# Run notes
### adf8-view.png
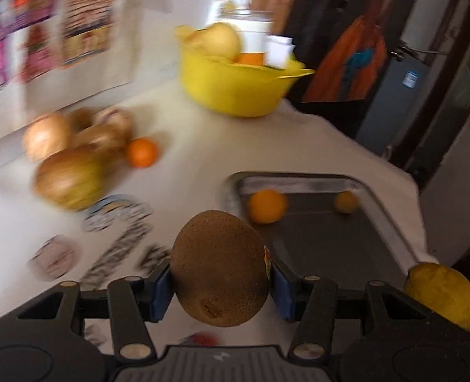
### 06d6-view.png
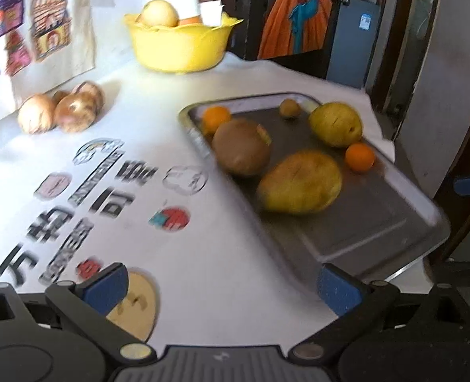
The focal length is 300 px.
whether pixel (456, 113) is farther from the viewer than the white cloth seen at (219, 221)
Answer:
Yes
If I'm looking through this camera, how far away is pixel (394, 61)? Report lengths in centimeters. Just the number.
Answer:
195.2
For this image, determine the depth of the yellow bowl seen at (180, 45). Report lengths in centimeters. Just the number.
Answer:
43.6
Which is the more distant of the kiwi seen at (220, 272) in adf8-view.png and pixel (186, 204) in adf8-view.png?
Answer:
pixel (186, 204) in adf8-view.png
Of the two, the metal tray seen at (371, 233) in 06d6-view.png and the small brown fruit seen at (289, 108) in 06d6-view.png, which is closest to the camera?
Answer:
metal tray
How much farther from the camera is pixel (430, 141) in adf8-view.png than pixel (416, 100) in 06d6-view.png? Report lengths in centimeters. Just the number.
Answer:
55.3
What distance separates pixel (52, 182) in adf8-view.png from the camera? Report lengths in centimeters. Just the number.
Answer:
19.6
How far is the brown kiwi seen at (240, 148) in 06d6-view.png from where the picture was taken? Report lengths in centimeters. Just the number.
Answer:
25.9
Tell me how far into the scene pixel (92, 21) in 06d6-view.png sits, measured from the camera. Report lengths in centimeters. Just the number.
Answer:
39.1
